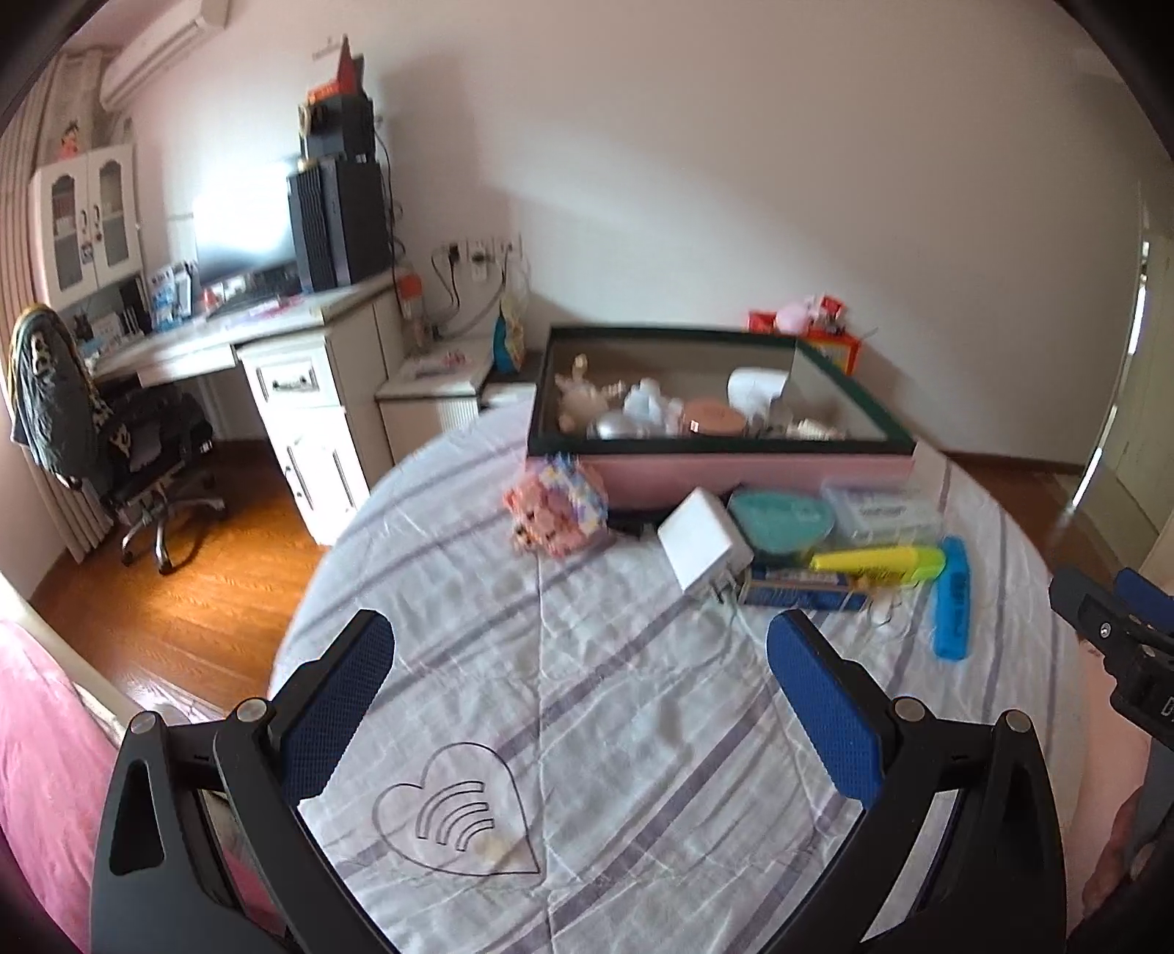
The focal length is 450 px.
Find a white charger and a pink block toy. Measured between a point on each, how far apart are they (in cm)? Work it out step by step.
White charger: at (704, 537), depth ~ 23.5 cm
Pink block toy: at (557, 505), depth ~ 25.4 cm
Offset across the image ~ 8.1 cm
Depth offset = 25.4 - 23.5 = 1.9 cm
Distance = sqrt(offset across the image**2 + depth offset**2) = sqrt(8.1**2 + 1.9**2) = 8.3 cm
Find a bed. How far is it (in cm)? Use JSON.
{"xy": [587, 770], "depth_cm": 15.8}
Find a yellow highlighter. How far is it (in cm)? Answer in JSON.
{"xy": [877, 561], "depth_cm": 22.3}
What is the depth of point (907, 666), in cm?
18.1
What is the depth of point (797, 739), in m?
0.161
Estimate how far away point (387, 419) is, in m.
1.183
